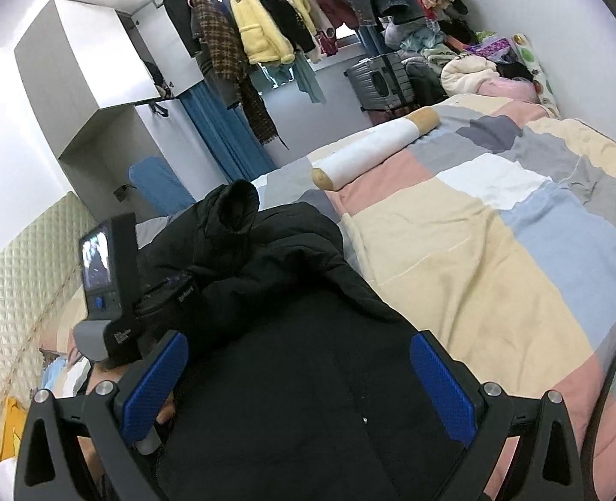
Depth ordering question: pixel 406,438 in front of pixel 241,457 relative to the camera?
A: Yes
B: No
A: Yes
Tell me how far into the scene pixel 302,87 sits, measured from the camera.
A: 1.595 m
B: 0.437 m
C: 0.229 m
D: 0.835 m
A: 1.595 m
How far into the scene is pixel 252,328, counting from the camera?
A: 0.561 m
B: 0.291 m
B: 0.291 m
Quick one: depth of pixel 371,197?
A: 1.004 m
B: 0.491 m
C: 0.240 m
D: 0.117 m
B: 0.491 m
How distant is pixel 406,438 from pixel 412,54?
A: 3.132 m
B: 2.203 m
B: 2.203 m
Is pixel 291,356 nearer to the camera than pixel 412,54, or the other way round?
A: pixel 291,356
B: pixel 412,54
A: pixel 291,356
What is the Euclidean distance between pixel 291,356 and pixel 241,457?
A: 0.110 m
B: 0.072 m
A: 0.110 m
